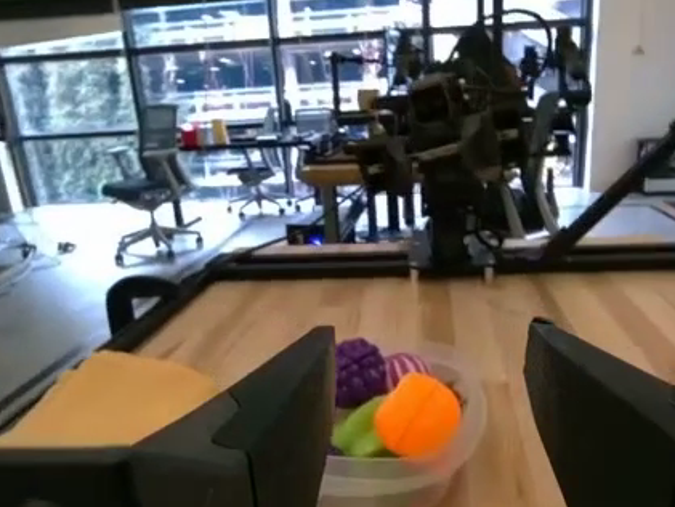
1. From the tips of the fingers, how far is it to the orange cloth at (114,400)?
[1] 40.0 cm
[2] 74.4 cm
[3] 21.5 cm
1
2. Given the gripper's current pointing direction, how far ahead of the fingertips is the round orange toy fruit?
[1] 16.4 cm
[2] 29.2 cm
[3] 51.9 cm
1
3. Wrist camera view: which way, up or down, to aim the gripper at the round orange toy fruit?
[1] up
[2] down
2
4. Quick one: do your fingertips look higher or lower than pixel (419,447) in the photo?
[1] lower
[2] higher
2
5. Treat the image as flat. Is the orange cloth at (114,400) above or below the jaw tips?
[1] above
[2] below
2
